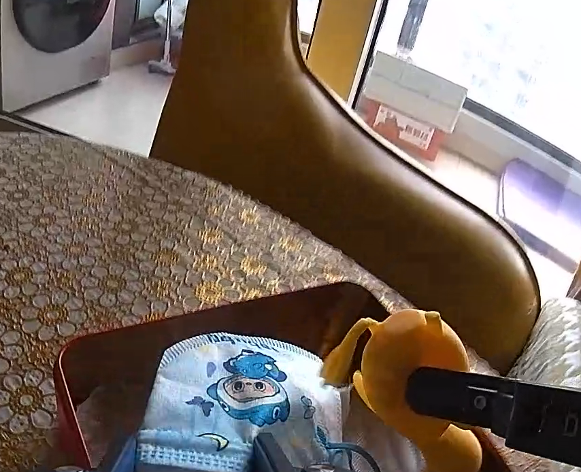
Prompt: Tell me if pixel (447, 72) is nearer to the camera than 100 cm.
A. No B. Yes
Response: A. No

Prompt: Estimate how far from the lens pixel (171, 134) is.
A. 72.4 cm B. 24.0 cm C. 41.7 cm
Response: A. 72.4 cm

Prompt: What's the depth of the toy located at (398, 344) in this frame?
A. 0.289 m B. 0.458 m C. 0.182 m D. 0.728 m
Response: C. 0.182 m

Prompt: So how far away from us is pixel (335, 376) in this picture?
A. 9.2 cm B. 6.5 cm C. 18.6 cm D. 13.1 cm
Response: C. 18.6 cm

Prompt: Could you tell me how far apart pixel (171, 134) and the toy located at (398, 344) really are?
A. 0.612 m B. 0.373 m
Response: A. 0.612 m

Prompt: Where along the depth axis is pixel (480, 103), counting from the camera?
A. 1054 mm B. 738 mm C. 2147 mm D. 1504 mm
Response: C. 2147 mm

